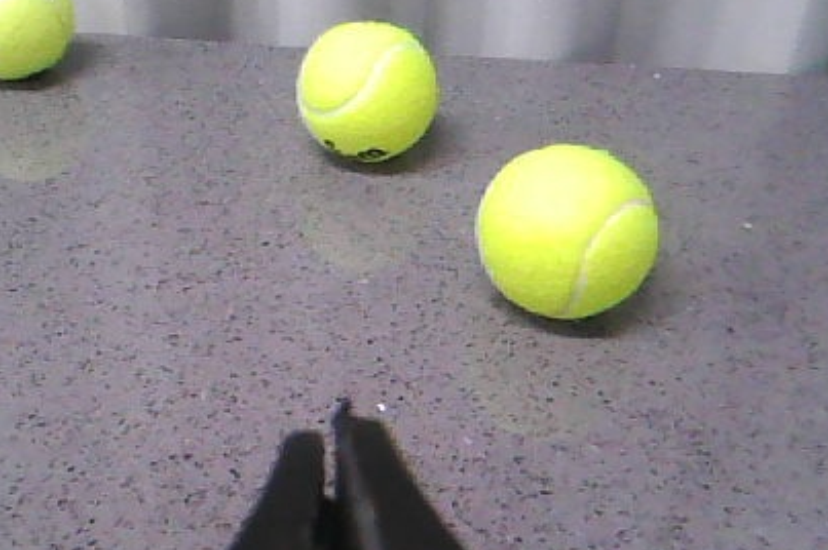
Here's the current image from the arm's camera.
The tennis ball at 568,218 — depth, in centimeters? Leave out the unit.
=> 36.0
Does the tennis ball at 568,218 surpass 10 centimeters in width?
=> no
